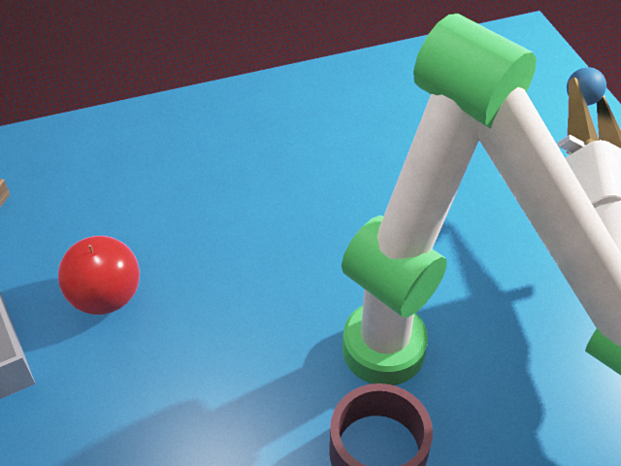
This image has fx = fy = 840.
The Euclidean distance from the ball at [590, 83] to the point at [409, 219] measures 30 cm.
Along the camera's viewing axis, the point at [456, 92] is 63 cm out.
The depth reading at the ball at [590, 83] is 86 cm.
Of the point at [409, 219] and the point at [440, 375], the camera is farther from the point at [440, 375].
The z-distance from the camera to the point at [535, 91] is 112 cm.
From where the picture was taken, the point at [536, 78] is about 113 cm away.
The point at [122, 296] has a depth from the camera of 85 cm.
